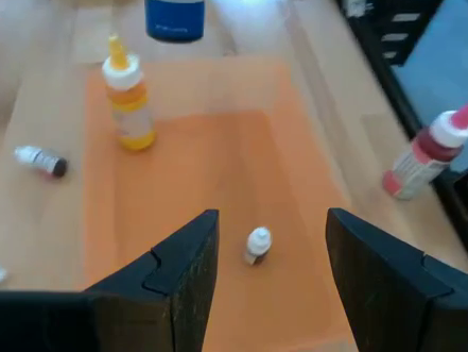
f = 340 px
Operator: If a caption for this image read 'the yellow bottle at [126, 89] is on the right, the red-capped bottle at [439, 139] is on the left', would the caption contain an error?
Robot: Yes
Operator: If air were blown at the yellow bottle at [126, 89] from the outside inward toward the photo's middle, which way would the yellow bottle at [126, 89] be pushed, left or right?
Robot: Right
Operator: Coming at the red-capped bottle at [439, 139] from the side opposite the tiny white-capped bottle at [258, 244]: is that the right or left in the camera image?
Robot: Right
